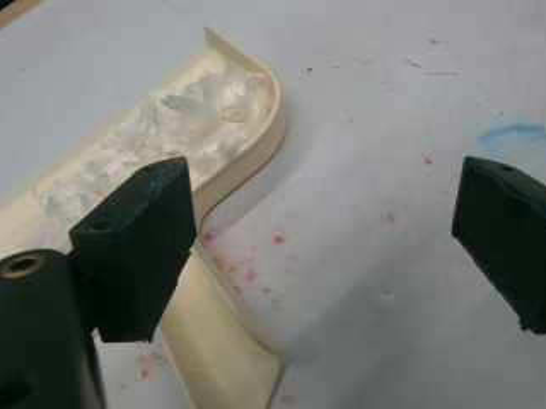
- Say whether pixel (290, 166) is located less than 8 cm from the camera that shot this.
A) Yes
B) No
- B)
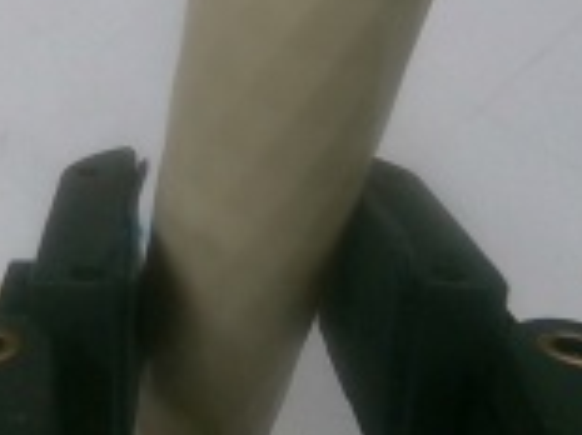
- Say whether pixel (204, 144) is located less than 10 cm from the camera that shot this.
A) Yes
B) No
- A)
